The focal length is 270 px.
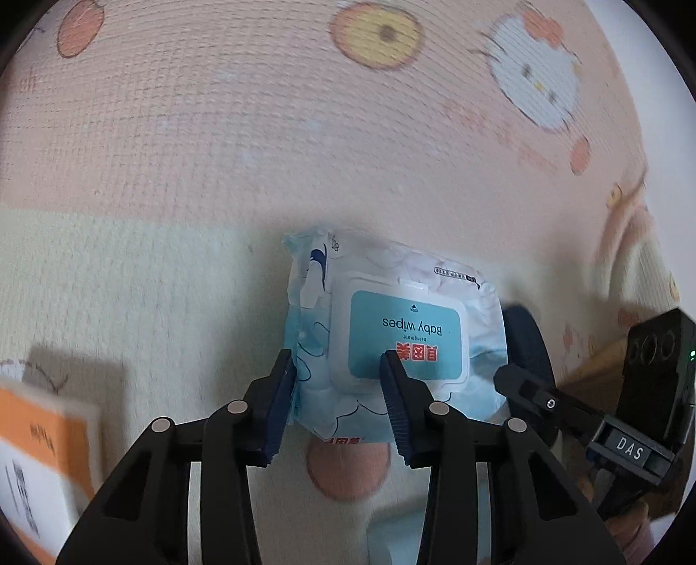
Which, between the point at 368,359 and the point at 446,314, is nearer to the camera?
the point at 368,359

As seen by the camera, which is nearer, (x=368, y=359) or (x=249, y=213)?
(x=368, y=359)

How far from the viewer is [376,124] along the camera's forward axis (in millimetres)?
171

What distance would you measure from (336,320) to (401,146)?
0.498 ft

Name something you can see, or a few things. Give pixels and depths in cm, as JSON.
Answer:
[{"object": "patterned play mat", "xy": [217, 152], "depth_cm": 15.4}]

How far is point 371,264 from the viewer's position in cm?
13.6

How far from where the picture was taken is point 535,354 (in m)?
0.191

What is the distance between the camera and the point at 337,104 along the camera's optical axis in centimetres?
15.6

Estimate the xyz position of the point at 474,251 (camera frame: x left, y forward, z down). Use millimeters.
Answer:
(-136, 257, -40)

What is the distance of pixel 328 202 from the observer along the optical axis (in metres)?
0.191

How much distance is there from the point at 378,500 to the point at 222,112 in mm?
273

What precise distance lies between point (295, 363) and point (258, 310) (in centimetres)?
5.5

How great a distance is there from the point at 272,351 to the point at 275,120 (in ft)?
0.500

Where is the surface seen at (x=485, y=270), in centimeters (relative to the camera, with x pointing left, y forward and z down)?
(-14.9, 25.6, -2.0)

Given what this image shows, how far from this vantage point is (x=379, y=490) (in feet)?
0.415

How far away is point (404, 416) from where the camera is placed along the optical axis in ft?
0.250

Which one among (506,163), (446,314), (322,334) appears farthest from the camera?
(506,163)

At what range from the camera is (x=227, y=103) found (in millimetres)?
140
